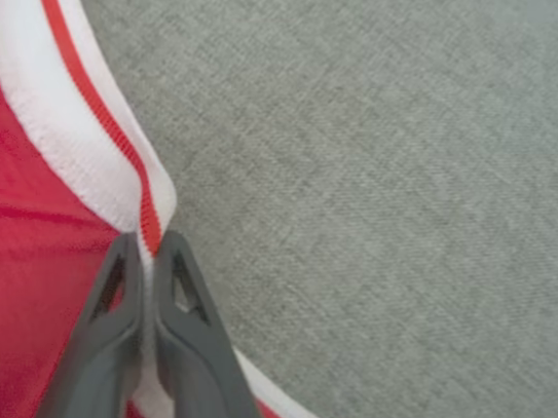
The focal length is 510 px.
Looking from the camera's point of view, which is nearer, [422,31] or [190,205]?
[190,205]

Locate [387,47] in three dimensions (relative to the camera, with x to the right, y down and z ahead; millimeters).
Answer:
(27, -41, 140)

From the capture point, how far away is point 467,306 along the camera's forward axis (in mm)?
122

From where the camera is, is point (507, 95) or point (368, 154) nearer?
point (368, 154)

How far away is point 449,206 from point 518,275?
0.022m

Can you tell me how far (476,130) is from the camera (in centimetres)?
14.1

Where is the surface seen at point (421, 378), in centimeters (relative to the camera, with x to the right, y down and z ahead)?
(3.0, 3.6, 11.3)

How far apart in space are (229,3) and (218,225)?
5.8 centimetres

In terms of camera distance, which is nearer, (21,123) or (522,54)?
(21,123)

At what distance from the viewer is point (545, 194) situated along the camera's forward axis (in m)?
0.141

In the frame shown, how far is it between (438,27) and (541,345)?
0.280 feet

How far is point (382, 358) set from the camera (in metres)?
0.111

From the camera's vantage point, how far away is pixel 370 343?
111 millimetres

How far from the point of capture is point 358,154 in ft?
0.412

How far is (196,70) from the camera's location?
0.118 m

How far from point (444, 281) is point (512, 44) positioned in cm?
7.6

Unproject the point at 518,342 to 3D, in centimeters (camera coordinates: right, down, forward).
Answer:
(5.3, 3.0, 12.4)

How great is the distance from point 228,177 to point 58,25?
0.049m

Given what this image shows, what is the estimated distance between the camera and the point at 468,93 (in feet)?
0.473

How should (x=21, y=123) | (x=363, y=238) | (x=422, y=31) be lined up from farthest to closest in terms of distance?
(x=422, y=31)
(x=363, y=238)
(x=21, y=123)

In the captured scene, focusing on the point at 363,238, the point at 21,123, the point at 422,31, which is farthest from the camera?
the point at 422,31

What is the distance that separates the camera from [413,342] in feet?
0.376
